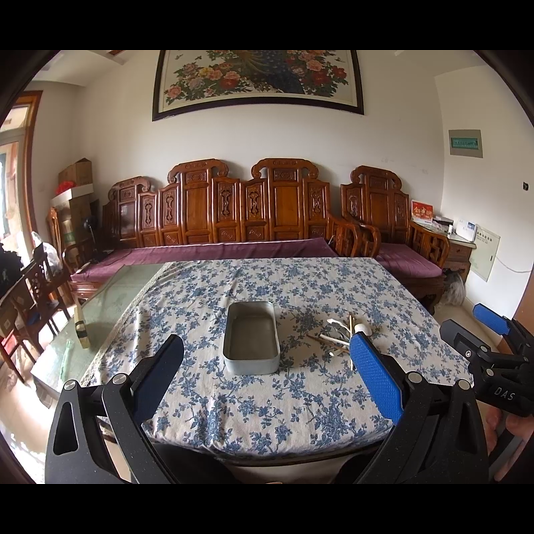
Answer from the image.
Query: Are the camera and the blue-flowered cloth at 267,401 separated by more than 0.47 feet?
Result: yep
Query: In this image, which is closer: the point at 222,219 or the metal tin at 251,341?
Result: the metal tin at 251,341
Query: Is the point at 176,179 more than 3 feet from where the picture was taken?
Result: yep
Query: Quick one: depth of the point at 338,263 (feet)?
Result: about 3.0 feet
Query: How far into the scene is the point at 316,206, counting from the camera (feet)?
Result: about 5.0 feet
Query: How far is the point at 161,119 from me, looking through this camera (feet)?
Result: about 4.0 feet
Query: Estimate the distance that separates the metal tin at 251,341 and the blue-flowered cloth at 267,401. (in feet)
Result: about 0.6 feet
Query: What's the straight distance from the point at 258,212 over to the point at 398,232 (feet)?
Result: about 4.1 feet
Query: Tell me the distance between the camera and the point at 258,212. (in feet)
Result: about 5.0 feet
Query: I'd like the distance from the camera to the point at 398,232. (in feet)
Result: about 5.0 feet
